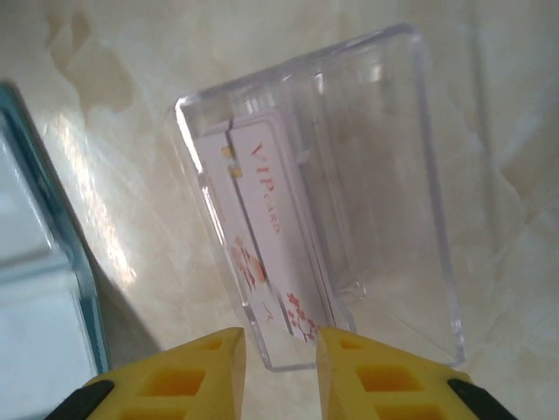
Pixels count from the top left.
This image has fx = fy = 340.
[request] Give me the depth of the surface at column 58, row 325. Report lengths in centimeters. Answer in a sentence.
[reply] Along the camera's viewing axis, the surface at column 58, row 325 is 15.7 cm out.
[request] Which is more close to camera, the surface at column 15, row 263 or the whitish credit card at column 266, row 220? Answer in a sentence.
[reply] From the camera's viewpoint, the closer of the surface at column 15, row 263 and the whitish credit card at column 266, row 220 is the whitish credit card at column 266, row 220.
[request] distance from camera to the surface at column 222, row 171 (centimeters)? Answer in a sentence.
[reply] The camera sees the surface at column 222, row 171 at a depth of 11.9 cm.
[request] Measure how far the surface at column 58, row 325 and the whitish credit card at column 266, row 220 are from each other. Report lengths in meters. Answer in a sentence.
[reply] The straight-line distance between the surface at column 58, row 325 and the whitish credit card at column 266, row 220 is 0.117 m.
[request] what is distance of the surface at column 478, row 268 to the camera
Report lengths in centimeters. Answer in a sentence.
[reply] The camera is separated from the surface at column 478, row 268 by 16.9 cm.
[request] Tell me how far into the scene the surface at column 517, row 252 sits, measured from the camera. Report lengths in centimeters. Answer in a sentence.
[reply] From the viewpoint of this photo, the surface at column 517, row 252 is 16.7 cm away.
